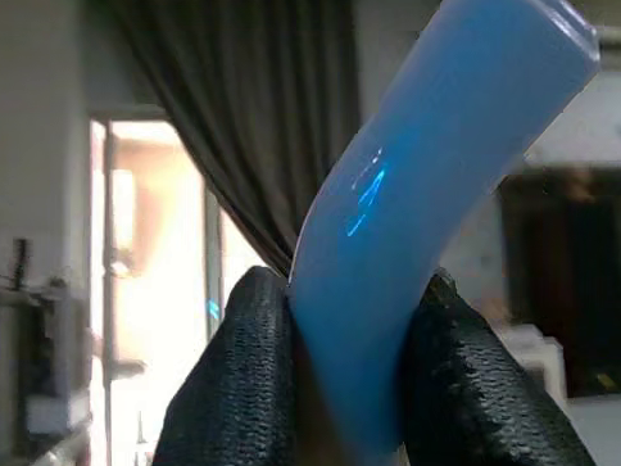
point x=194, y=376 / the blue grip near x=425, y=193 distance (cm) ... 4.0
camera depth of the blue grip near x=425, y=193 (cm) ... 7.4
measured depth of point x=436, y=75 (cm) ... 7.4
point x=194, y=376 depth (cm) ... 6.6
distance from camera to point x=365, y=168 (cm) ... 7.7
